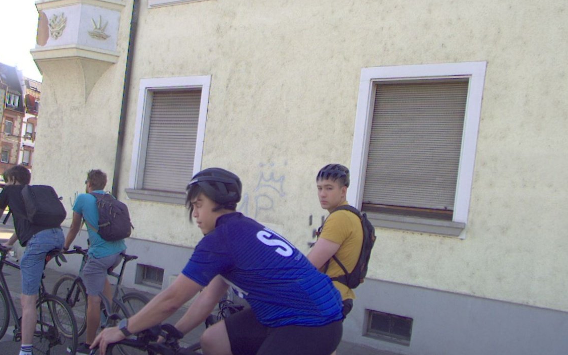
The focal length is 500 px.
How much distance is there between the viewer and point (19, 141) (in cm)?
6321

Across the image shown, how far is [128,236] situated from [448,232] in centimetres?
386

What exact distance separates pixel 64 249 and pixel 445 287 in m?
4.53

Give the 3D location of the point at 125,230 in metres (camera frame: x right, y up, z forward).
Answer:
(-1.58, -0.51, 4.80)

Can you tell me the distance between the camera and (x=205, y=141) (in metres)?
8.09

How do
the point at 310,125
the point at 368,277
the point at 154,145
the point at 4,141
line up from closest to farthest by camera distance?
the point at 368,277 → the point at 310,125 → the point at 154,145 → the point at 4,141

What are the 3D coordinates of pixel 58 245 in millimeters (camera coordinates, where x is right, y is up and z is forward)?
(-1984, -568, 4158)

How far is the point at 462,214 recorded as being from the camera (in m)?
6.38

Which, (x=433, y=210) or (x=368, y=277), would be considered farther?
(x=433, y=210)

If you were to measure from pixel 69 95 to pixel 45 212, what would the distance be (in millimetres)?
6223

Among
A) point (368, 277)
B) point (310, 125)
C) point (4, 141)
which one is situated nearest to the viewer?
point (368, 277)

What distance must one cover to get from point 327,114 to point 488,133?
6.80 ft

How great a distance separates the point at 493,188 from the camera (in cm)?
629

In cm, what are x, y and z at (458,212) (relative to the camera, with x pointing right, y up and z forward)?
(212, -42, 640)

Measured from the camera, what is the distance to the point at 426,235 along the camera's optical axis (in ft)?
21.4

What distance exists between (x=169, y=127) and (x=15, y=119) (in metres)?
63.5

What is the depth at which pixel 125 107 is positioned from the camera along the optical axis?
8.77 metres

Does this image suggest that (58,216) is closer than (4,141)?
Yes

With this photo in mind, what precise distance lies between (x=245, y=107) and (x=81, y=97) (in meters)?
3.69

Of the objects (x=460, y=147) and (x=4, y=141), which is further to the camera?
(x=4, y=141)

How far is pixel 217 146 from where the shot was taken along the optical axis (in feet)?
26.2

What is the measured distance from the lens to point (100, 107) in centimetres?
922

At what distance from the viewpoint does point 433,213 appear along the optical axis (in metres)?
6.70
